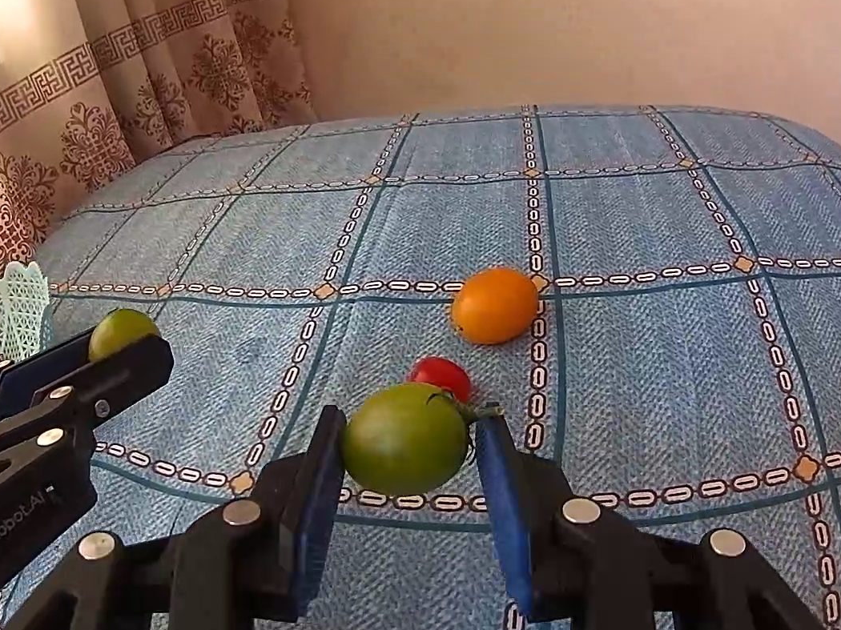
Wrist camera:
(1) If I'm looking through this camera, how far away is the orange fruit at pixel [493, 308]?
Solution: Roughly 229 millimeters.
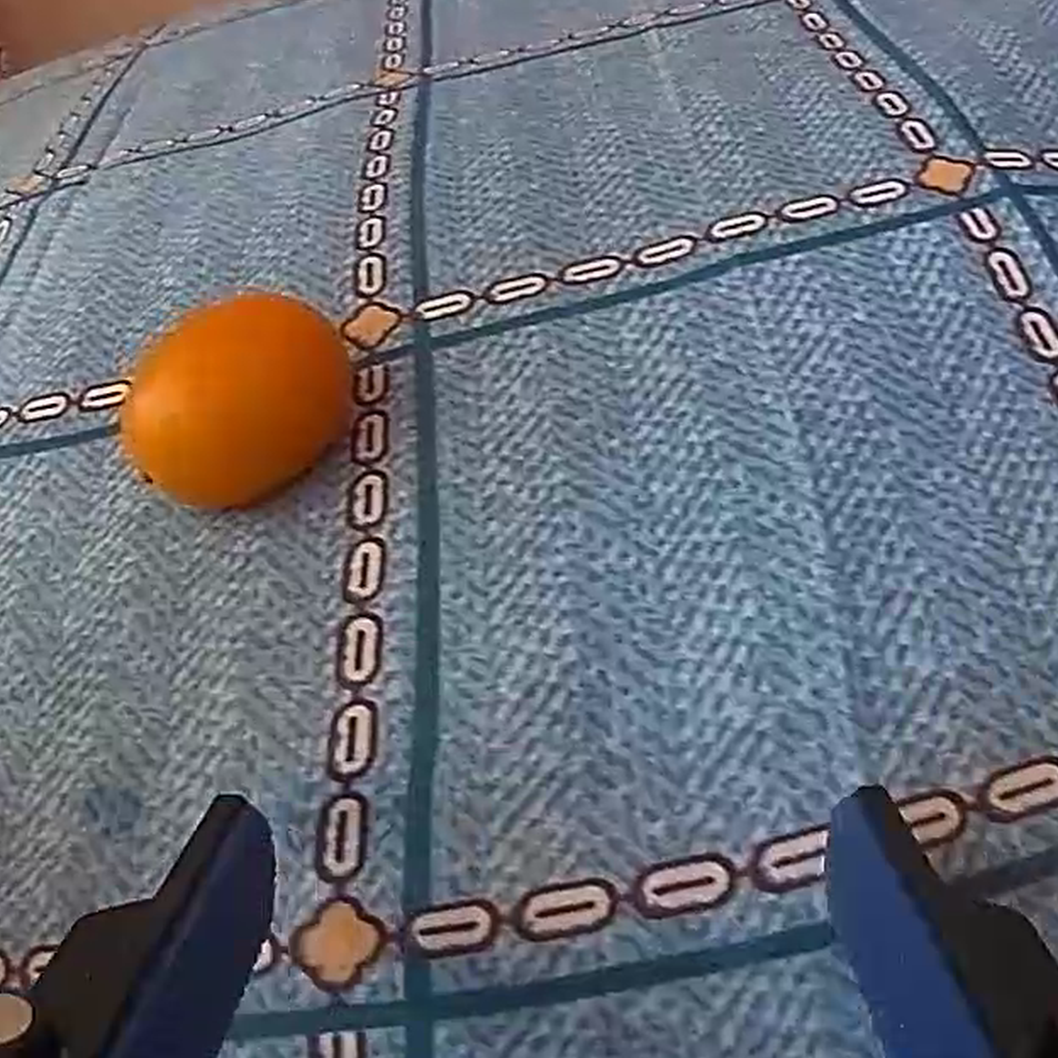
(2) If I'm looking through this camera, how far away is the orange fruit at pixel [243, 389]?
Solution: Roughly 172 millimeters.
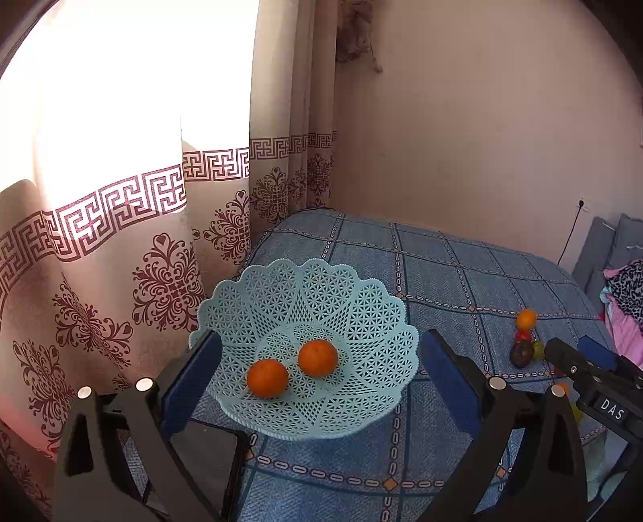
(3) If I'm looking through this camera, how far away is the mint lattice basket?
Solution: Roughly 298 millimeters.
